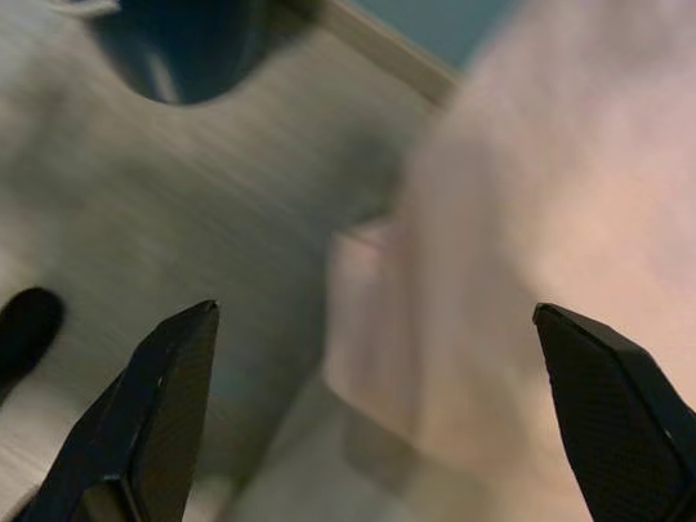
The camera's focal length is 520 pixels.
<question>Work out how far the point at x=92, y=316 is from the camera's viewpoint. Give it in cm. Number only.</question>
<answer>63.8</answer>
<question>Work out whether the point at x=132, y=242 or the point at x=186, y=364 is the more distant one.</question>
<answer>point at x=132, y=242</answer>
<question>Give me the difference in range between the point at x=44, y=432 and the point at x=139, y=404, the first being farther. Give it in cm. Number only.</question>
<answer>53.5</answer>
<question>How far is the point at x=361, y=3 from me, looking through this camera (cm)? Number only.</question>
<answer>75.2</answer>
<question>Would you say the point at x=344, y=41 lies more than 40 cm from where the camera is? Answer yes or no.</question>
<answer>yes</answer>
<question>how far between the point at x=186, y=364 and the point at x=44, y=432
Give it in cm. Number only.</question>
<answer>64.9</answer>
